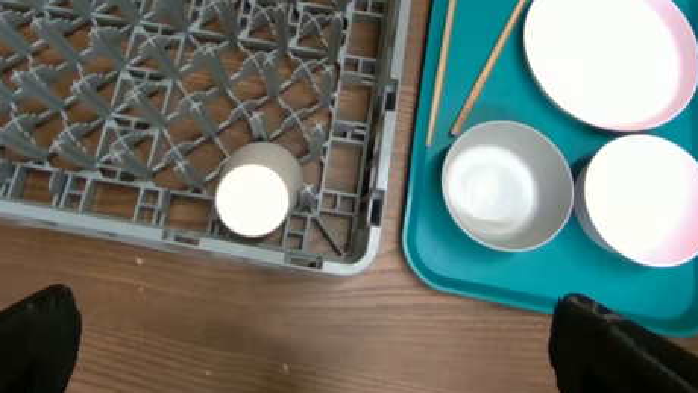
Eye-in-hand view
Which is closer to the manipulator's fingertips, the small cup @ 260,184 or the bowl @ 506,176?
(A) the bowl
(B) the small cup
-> B
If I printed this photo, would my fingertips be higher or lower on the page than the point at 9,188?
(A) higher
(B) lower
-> B
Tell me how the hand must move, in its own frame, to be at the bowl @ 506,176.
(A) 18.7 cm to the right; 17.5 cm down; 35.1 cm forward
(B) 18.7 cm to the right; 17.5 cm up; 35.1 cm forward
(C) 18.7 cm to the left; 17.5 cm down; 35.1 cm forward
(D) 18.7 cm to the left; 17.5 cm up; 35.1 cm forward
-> A
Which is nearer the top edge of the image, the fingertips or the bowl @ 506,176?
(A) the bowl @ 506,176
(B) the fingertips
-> A
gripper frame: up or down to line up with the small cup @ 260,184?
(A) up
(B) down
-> B
